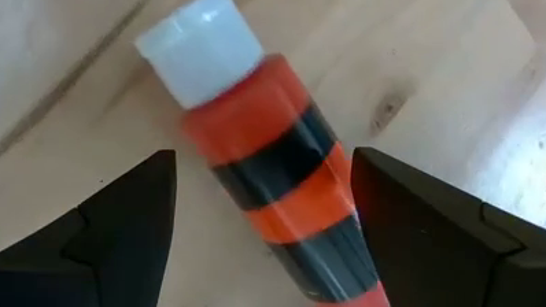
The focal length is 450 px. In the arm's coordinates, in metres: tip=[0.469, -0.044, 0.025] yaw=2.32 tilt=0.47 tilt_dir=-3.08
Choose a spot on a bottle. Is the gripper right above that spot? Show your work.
Bottle: at (257, 129)
Where the gripper would land: (276, 172)
Gap right in the picture ≈ -0.006 m
Gap up in the picture ≈ 0.011 m
Picture right, in the arm's axes = (cos(yaw), sin(yaw)) = (cos(2.32), sin(2.32)) = (-0.681, 0.732)
Picture up, in the arm's axes = (-sin(yaw), cos(yaw)) = (-0.732, -0.681)
Move = gap right × picture right + gap up × picture up = -0.006 × (-0.681, 0.732) + 0.011 × (-0.732, -0.681) = (-0.004, -0.012) m
Goal = tip + move = (0.469, -0.044) + (-0.004, -0.012) = (0.465, -0.056) m
Distance to move = √((-0.004)² + (-0.012)²) = 0.013 m
Lined up (within 0.02 m)? 0.013 < 0.02, so yes
